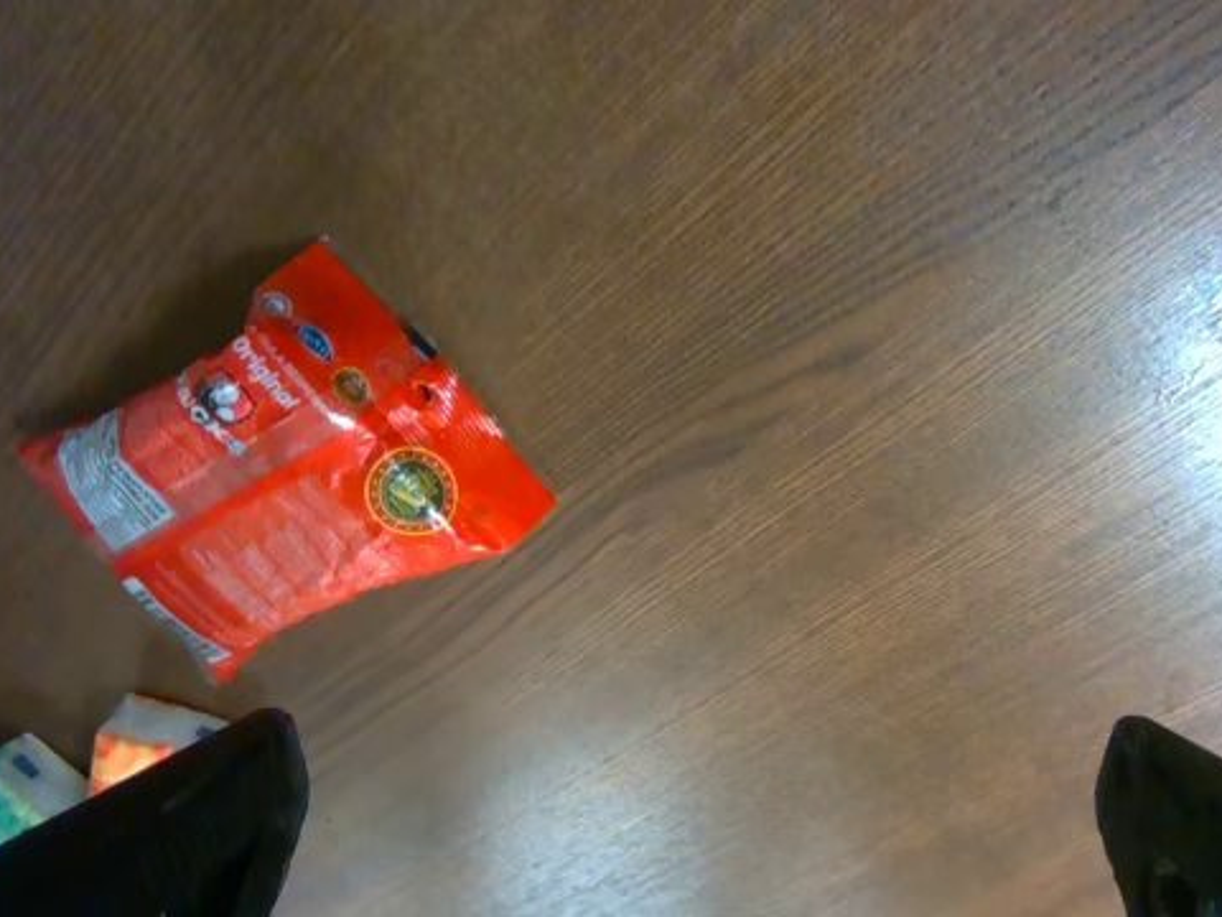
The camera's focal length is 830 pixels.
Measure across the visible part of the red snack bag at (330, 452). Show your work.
Physical size ~ 13.7 cm
Edges: (130, 591), (450, 369)
Apparent size = sqrt((450 - 130)**2 + (591 - 369)**2) = 389 px
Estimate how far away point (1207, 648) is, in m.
0.29
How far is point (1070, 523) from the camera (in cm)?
27.5
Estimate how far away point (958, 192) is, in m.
0.24
